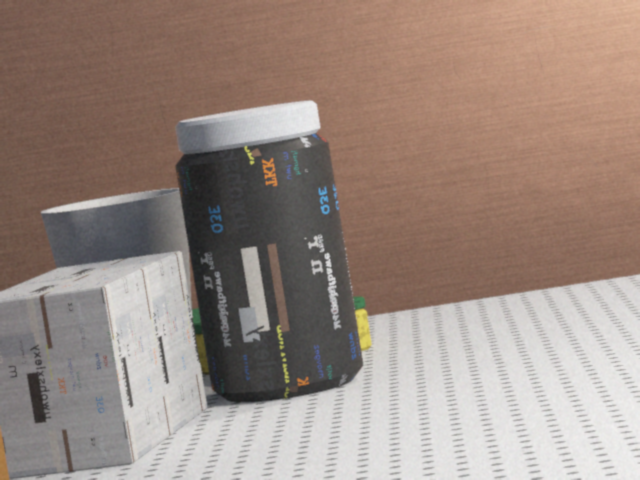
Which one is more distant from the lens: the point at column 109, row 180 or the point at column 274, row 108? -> The point at column 109, row 180.
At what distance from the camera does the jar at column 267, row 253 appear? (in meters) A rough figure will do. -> Approx. 1.11 m.
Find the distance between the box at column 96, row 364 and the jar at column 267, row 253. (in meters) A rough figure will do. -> Approx. 0.13 m.
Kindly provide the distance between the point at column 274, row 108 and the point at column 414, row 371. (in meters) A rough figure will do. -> Approx. 0.14 m.
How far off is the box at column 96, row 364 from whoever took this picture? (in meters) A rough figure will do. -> Approx. 1.01 m.
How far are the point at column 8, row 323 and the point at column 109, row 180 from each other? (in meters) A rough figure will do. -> Approx. 0.67 m.
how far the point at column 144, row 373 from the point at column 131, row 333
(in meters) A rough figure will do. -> Approx. 0.02 m.
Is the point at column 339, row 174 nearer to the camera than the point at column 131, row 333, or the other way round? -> The point at column 131, row 333.
